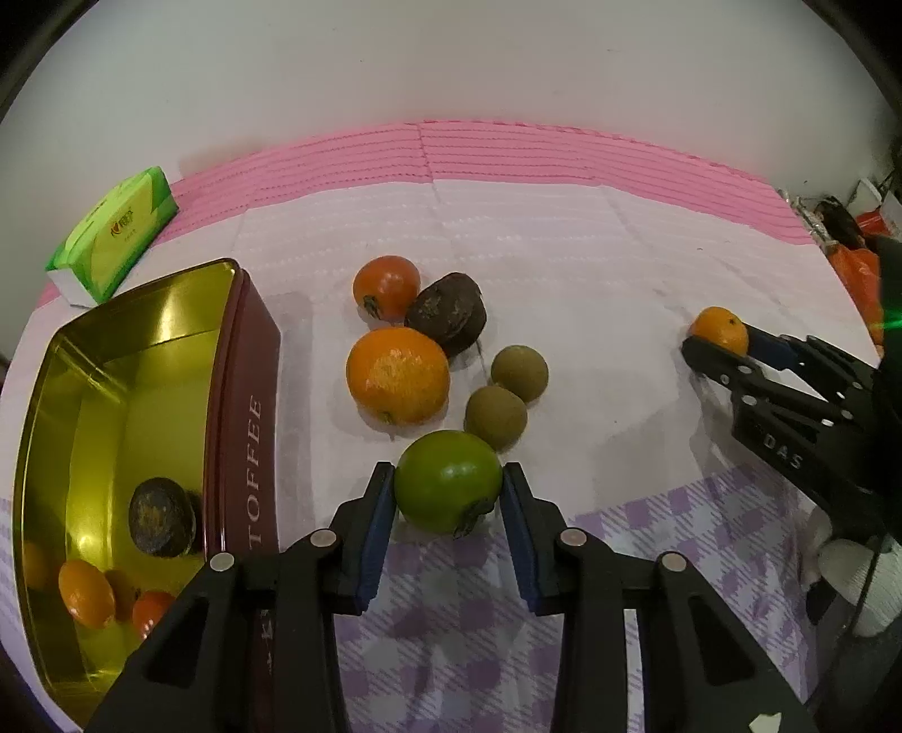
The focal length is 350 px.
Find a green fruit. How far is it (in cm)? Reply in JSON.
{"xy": [448, 481], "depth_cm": 10.4}
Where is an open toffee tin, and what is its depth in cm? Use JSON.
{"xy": [248, 395], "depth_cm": 12.0}
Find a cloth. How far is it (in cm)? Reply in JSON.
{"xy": [564, 271], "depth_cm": 19.6}
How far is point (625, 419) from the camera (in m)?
0.152
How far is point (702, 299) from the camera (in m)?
0.194
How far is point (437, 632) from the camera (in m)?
0.107
